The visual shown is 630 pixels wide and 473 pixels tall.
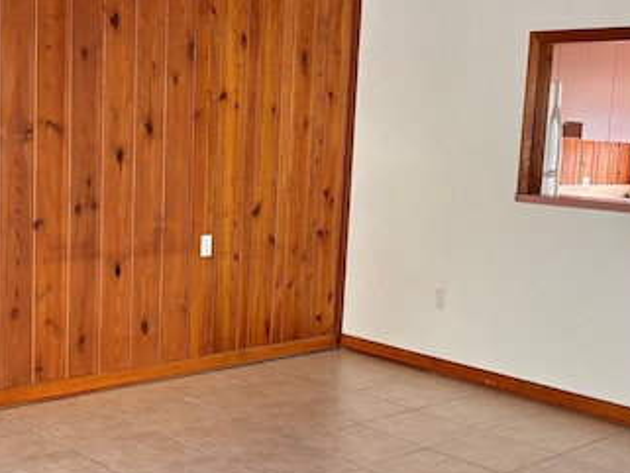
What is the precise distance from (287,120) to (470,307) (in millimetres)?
1429

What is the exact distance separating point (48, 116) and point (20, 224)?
493mm

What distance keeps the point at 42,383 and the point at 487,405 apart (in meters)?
2.12

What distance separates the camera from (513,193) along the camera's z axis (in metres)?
4.67

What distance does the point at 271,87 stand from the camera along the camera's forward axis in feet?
16.4

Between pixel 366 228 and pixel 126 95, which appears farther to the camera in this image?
pixel 366 228

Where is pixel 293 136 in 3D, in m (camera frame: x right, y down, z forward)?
(-0.12, -0.56, 5.16)

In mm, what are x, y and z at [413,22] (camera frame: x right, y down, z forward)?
(539, -1173, 5089)

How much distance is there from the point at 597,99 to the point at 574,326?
2853mm

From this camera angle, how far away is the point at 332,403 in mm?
4380

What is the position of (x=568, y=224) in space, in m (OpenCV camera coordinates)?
(1.22, -0.06, 4.45)

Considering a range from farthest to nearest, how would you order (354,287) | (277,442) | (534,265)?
(354,287) → (534,265) → (277,442)

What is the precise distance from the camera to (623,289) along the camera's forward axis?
4.26 metres

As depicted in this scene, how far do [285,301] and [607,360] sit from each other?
181 centimetres

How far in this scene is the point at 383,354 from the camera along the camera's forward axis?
17.4 feet

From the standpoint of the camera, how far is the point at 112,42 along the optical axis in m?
4.26

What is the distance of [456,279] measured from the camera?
16.2 feet

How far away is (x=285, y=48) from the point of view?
16.5 feet

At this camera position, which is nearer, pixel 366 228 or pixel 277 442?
pixel 277 442

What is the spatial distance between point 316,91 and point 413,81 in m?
0.55

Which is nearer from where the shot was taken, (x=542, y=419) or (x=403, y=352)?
(x=542, y=419)

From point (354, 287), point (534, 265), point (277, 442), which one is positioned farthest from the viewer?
point (354, 287)

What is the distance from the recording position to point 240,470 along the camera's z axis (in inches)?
135
